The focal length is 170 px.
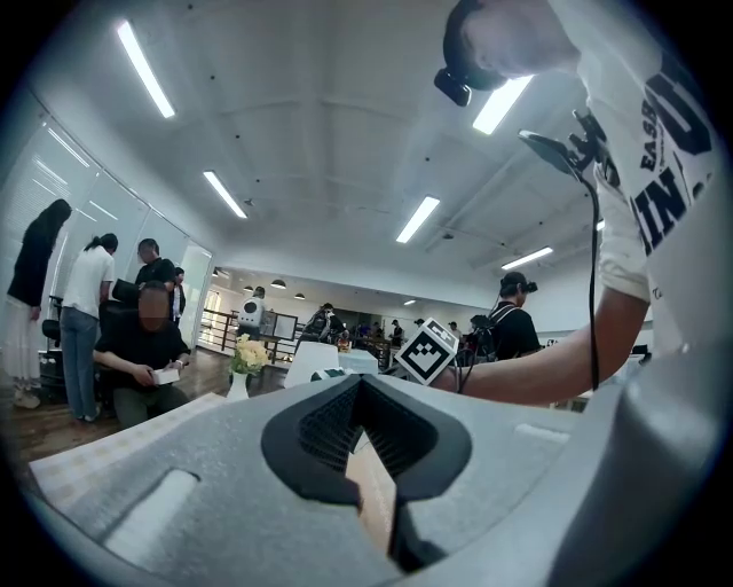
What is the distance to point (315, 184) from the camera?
3.006 m

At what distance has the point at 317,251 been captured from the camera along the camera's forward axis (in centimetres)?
407.9

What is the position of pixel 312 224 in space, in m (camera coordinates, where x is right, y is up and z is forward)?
(-1.321, 1.729, 4.196)

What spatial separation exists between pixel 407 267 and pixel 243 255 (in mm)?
4167

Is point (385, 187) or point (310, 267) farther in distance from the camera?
point (310, 267)

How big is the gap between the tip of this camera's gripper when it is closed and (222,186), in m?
3.236

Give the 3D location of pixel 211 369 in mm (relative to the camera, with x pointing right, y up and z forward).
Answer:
(-2796, -1441, 2422)

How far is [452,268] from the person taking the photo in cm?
454.4

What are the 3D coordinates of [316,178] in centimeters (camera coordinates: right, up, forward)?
(-87.7, 212.1, 286.0)

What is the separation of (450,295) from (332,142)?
429.7 cm

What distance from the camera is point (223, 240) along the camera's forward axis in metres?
3.754

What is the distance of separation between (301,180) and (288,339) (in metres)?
3.033

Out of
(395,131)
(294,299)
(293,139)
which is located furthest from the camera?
(294,299)

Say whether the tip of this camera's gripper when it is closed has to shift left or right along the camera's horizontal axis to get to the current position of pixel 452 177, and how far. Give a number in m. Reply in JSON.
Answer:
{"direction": "right", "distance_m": 1.448}

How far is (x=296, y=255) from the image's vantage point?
3.989m

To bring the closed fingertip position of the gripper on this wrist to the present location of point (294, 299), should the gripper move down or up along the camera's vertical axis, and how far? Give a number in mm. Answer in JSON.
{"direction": "down", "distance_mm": 223}

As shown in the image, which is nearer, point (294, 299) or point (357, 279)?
point (357, 279)

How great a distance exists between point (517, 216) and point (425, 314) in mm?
3874

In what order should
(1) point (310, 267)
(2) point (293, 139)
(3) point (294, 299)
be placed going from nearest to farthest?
1. (2) point (293, 139)
2. (1) point (310, 267)
3. (3) point (294, 299)

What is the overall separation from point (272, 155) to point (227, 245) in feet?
8.906

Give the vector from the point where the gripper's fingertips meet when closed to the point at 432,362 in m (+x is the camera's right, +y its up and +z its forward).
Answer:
(0.093, -0.051, 0.124)

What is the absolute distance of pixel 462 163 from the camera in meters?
2.059

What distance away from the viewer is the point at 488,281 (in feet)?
15.329

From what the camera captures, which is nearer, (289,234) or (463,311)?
(289,234)

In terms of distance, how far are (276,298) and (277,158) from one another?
416.6 centimetres

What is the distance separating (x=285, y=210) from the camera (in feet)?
12.401

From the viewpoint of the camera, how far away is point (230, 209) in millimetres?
3404
